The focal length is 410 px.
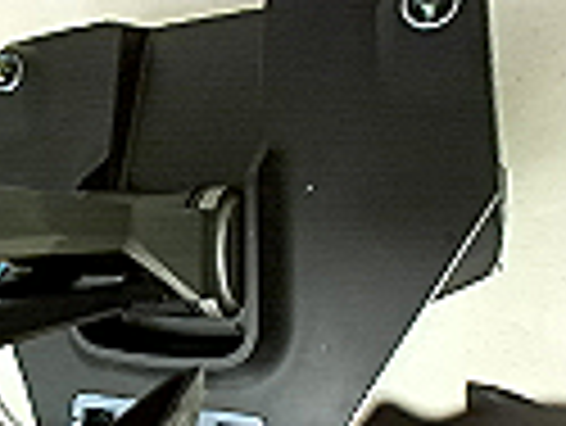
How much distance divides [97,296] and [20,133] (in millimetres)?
373

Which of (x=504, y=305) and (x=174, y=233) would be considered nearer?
(x=174, y=233)

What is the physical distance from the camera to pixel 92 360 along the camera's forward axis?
1.427 ft

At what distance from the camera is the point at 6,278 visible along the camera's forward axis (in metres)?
0.27

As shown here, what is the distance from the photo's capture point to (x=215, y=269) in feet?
1.09

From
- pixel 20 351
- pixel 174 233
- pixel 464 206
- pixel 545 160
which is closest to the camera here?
pixel 174 233

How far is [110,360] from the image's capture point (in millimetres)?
427

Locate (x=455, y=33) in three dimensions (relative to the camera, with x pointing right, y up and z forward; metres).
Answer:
(0.165, 0.173, 0.397)

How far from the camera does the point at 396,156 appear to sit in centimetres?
39.4

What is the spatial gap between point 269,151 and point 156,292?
0.600ft

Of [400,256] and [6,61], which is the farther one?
[6,61]

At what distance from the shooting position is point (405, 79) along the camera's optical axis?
40.3cm

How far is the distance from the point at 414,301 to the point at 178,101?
1.171 feet

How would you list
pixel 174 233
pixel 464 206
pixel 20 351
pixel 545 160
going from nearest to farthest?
pixel 174 233 < pixel 464 206 < pixel 20 351 < pixel 545 160

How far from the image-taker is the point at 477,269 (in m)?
0.41

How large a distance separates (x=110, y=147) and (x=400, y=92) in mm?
334

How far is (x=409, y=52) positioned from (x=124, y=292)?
0.34 m

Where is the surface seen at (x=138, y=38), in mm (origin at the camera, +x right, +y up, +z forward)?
(-191, 230, 530)

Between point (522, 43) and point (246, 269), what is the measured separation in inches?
21.69

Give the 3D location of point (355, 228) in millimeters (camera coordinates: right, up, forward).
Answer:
(68, -15, 389)

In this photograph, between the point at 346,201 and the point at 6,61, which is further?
the point at 6,61

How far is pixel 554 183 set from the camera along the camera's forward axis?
606mm

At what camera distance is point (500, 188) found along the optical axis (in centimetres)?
37.3
